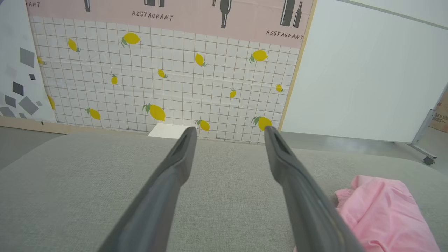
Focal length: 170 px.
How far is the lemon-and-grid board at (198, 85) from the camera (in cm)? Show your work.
Actual size ~ 124.3 cm
Edge pixels: (41, 68), (287, 95)
Size in pixels = sqrt((287 - 41)**2 + (95 - 68)**2) = 247 px
Distance = focal length * actual size / size in pixels = 170 * 124.3 / 247 = 85.6 cm
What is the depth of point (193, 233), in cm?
21.7
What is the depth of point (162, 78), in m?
0.834
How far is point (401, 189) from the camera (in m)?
0.247
